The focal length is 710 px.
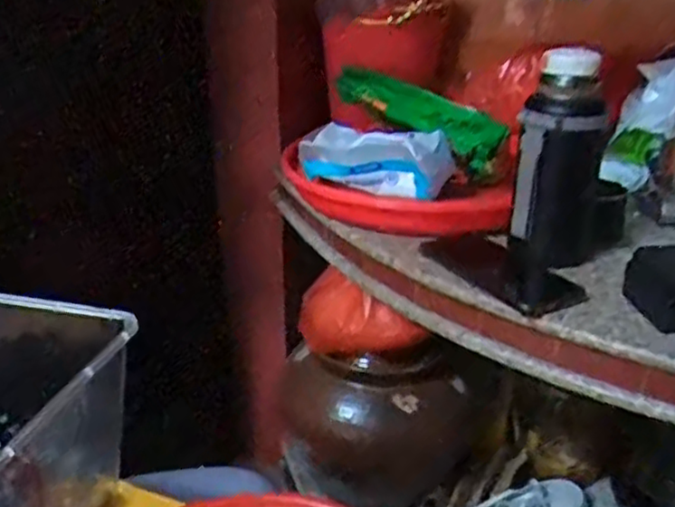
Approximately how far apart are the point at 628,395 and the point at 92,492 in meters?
0.441

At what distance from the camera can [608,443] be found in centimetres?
105.7

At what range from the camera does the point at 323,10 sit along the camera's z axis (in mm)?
992

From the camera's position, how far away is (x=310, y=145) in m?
0.771

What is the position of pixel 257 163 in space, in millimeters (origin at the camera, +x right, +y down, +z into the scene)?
(-119, -134, 1054)

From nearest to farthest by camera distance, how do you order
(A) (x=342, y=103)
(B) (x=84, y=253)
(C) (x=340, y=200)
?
(C) (x=340, y=200), (A) (x=342, y=103), (B) (x=84, y=253)

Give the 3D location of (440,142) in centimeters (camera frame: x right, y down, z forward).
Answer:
(10.9, -11.8, 75.3)

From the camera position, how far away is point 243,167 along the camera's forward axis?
1072 mm

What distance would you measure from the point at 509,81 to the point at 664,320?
0.389 metres

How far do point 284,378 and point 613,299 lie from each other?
2.198 ft

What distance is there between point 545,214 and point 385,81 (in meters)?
0.296

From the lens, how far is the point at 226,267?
46.52 inches

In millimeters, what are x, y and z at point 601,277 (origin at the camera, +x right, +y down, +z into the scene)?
(254, 23, 684)

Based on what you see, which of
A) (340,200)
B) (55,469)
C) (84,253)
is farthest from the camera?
(84,253)

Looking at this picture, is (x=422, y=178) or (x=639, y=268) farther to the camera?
(x=422, y=178)

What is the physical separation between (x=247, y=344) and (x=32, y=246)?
407 mm

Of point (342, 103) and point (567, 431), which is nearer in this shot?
point (342, 103)

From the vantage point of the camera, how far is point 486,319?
667mm

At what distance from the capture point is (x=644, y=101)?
2.386 feet

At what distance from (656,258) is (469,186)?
23.8 cm

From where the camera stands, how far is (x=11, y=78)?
1111mm

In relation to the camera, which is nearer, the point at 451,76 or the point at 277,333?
the point at 451,76

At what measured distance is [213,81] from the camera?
102.7 cm
